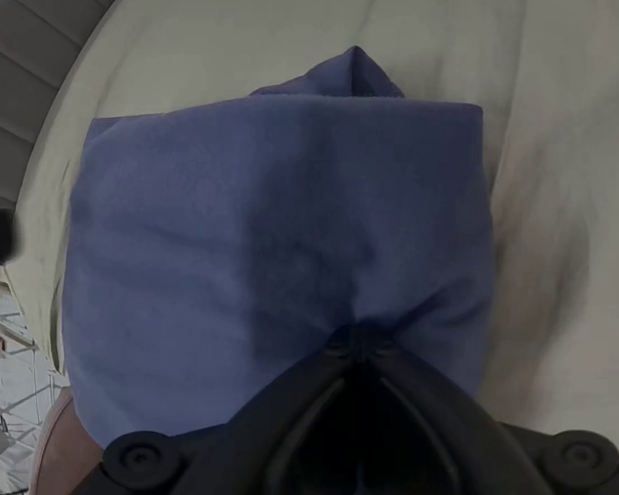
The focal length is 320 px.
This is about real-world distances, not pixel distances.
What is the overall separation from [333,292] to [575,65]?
0.134m

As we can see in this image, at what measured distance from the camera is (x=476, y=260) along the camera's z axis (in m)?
0.093

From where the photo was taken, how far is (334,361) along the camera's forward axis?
87 millimetres

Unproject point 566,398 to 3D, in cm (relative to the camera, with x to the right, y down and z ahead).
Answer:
(8.1, 5.5, 7.5)

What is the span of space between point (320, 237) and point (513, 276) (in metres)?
0.066

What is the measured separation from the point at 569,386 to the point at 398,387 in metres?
0.063

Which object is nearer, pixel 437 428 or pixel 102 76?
pixel 437 428

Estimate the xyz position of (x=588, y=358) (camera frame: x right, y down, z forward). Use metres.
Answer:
(0.088, 0.041, 0.073)

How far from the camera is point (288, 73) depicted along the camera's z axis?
155 mm

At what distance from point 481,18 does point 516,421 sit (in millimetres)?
170

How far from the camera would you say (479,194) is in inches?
3.65

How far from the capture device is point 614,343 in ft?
0.224

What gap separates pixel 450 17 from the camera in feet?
0.370

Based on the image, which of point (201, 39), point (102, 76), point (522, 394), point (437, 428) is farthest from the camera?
point (102, 76)

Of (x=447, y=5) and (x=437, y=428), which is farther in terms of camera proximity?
(x=447, y=5)

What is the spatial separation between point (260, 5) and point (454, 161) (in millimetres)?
201

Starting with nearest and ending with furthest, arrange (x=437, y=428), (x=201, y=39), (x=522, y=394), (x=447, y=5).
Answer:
1. (x=437, y=428)
2. (x=522, y=394)
3. (x=447, y=5)
4. (x=201, y=39)

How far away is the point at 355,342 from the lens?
9.5 cm

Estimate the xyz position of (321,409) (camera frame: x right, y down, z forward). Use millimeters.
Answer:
(2, 40, 73)

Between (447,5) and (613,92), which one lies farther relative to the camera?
(447,5)

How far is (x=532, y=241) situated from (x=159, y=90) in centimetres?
28.5

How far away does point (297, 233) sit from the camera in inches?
4.14

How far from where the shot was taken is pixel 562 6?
8.3 centimetres
